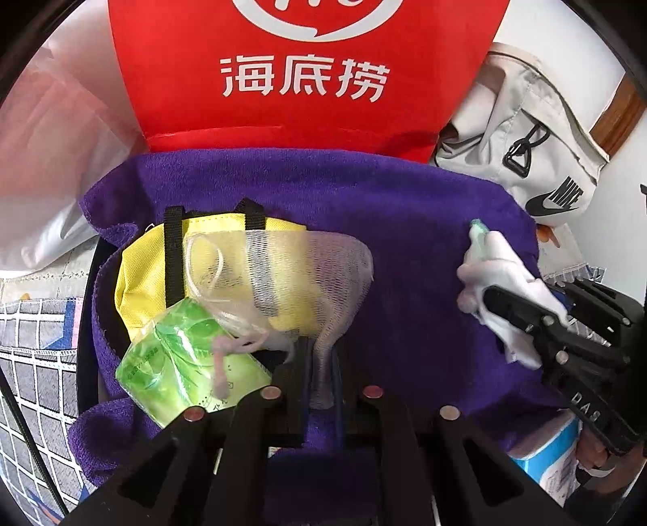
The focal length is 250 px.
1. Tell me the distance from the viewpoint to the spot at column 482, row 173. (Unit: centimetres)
18.3
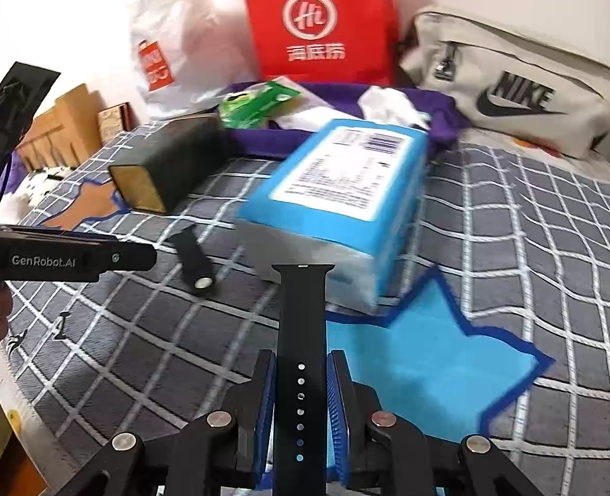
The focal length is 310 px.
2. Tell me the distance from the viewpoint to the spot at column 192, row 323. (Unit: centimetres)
19.2
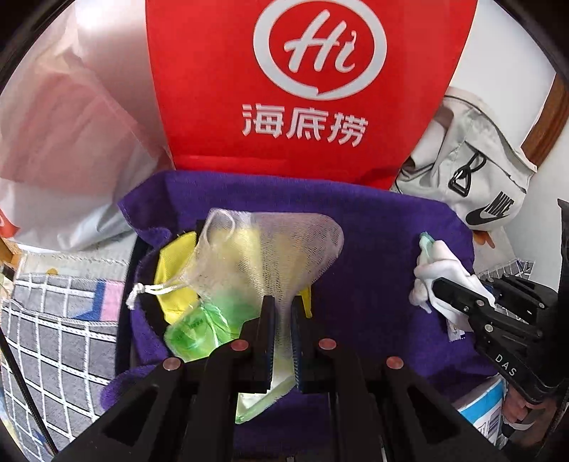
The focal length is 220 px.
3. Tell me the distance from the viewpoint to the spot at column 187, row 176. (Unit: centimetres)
17.2
